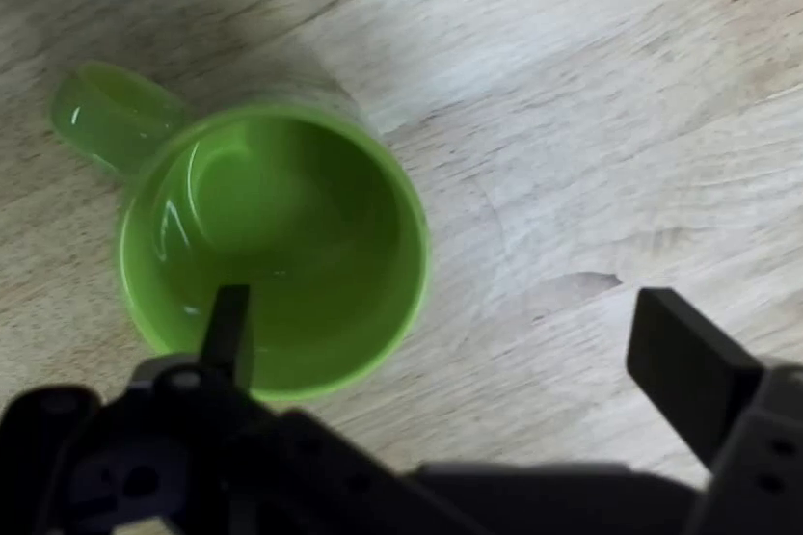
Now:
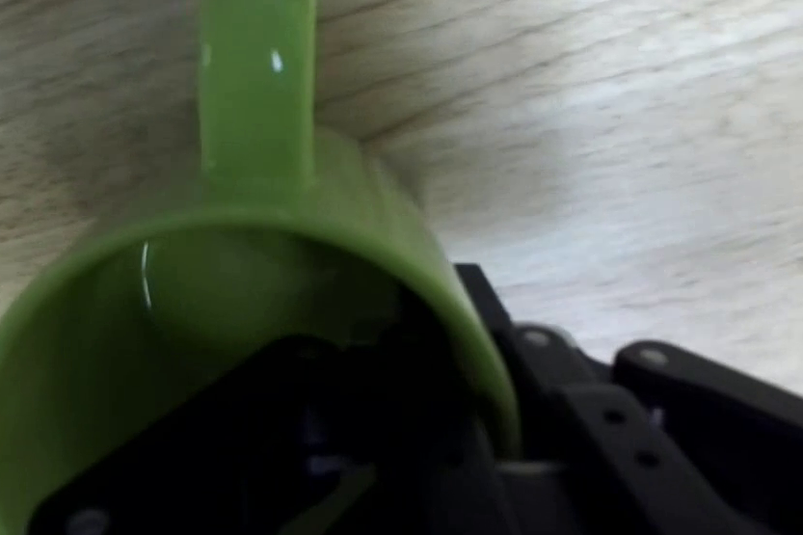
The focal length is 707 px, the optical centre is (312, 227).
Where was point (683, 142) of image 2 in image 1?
out of view
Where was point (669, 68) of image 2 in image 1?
out of view
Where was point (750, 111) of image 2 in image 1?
out of view
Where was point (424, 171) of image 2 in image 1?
[362, 31]
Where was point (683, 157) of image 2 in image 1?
out of view
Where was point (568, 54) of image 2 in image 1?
out of view
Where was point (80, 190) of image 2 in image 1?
hidden
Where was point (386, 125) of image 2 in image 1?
[330, 0]
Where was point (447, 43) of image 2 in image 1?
out of view
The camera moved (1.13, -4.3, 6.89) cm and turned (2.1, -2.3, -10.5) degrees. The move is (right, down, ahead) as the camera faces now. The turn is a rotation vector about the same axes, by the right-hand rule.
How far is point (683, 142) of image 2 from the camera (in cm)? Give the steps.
In image 1: out of view, so can't triangulate
Depth by eye ≈ 19.1 cm
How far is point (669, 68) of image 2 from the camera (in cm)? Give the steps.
In image 1: out of view, so can't triangulate
Depth by eye ≈ 18.6 cm
